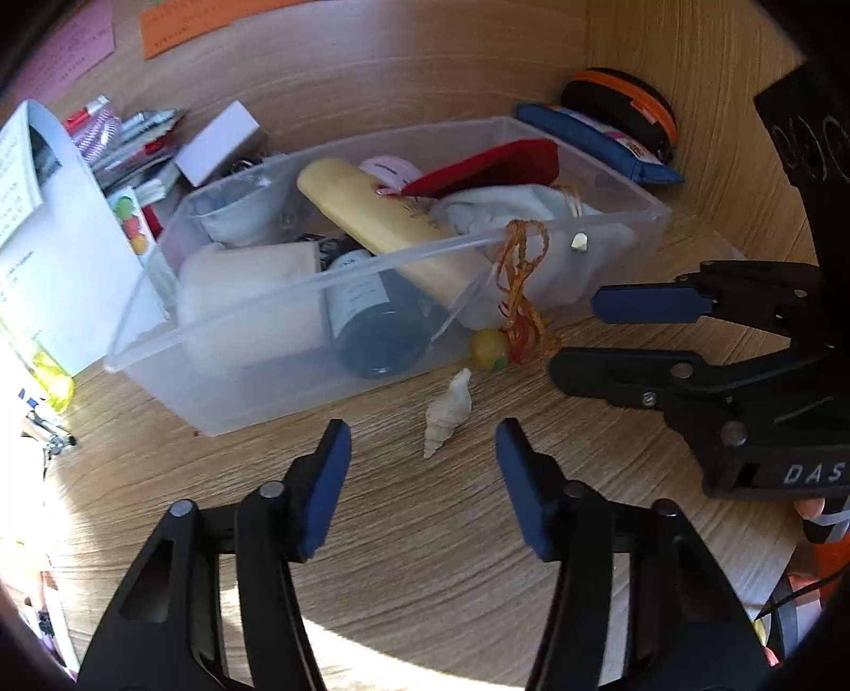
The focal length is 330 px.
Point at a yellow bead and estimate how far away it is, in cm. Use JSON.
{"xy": [486, 355], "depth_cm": 14.3}
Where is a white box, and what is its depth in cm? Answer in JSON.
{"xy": [221, 140], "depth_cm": 18.0}
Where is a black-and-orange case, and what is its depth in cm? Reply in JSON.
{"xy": [621, 101], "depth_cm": 23.5}
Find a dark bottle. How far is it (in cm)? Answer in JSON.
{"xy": [372, 319], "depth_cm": 11.7}
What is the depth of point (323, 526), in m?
0.075
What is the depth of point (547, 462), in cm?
8.4
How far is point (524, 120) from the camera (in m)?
0.326
